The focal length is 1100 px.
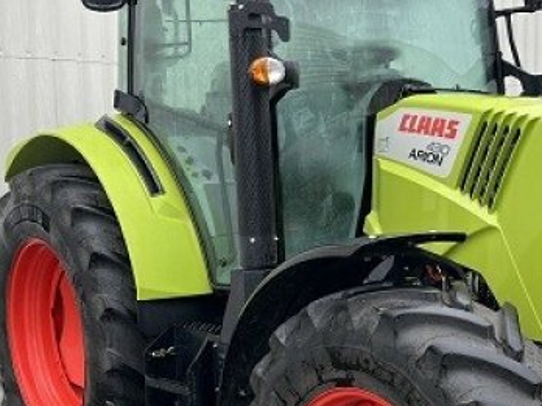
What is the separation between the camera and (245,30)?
3.50 meters

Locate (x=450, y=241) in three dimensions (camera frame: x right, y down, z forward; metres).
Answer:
(0.55, 0.12, 3.32)

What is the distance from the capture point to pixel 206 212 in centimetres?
411

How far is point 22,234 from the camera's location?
4.64 meters

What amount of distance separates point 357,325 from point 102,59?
4.05 m

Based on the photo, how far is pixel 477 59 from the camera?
413cm

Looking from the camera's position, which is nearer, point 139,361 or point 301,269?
point 301,269

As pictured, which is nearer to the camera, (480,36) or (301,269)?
(301,269)

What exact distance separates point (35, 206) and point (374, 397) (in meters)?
2.17

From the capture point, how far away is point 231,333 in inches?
137

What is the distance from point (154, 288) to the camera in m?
4.03

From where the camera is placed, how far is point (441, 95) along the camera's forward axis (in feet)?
11.7

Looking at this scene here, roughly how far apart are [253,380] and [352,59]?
1233 millimetres

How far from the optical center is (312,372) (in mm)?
2937

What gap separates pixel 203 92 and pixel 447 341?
180 cm

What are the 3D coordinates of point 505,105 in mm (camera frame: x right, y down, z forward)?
(722, -303, 3359)

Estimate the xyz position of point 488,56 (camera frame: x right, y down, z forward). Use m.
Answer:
(0.83, -0.56, 4.17)

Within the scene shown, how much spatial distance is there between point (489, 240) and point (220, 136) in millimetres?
1196

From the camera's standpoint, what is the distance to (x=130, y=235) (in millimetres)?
4065

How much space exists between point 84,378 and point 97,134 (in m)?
1.00
